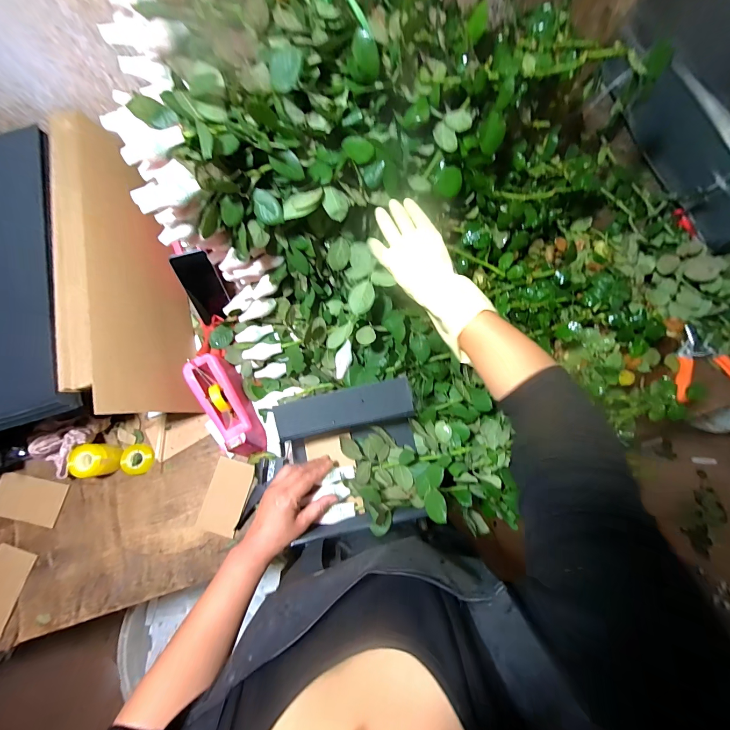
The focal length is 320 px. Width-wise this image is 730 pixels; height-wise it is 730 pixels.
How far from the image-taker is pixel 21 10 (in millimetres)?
492

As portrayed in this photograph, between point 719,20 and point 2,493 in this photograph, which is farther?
point 719,20

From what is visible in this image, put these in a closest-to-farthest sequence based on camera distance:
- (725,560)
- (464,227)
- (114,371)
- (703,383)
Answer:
(114,371), (464,227), (703,383), (725,560)

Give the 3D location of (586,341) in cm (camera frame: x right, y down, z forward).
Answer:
(48.6, -5.3, 70.7)

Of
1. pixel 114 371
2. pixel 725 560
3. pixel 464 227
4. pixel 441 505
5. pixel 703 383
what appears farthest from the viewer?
pixel 725 560

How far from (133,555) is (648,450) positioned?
1909mm

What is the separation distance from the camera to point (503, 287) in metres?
0.683

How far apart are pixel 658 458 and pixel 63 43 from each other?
2.248 metres

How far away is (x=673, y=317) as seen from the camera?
28.01 inches

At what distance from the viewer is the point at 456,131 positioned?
0.505 meters

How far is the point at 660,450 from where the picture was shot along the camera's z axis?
4.711 feet

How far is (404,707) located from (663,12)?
4.475ft

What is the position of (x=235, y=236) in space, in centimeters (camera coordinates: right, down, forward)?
(-21.4, -21.3, 53.4)

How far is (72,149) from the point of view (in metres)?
0.580

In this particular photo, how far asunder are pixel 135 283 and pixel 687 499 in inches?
84.85

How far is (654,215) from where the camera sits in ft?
2.365

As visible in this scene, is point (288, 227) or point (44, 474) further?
point (44, 474)

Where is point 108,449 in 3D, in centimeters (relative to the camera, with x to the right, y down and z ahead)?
(-50.1, 16.5, 62.9)

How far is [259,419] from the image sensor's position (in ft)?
2.168

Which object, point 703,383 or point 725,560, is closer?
point 703,383

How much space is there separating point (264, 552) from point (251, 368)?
359 millimetres

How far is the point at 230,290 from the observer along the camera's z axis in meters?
0.732

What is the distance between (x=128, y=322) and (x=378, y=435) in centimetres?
48.0
